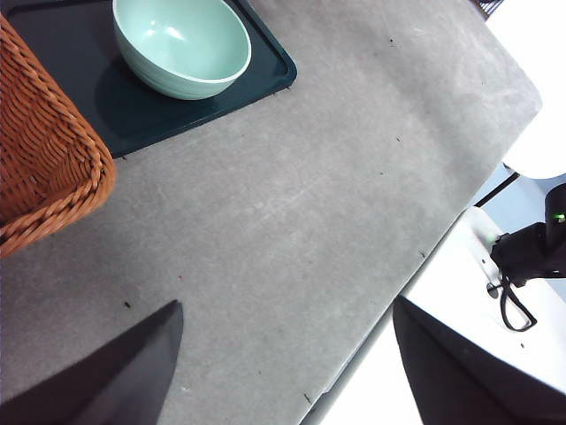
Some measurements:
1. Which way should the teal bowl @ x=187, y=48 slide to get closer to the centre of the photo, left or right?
right
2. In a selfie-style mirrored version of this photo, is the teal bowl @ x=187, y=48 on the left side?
no
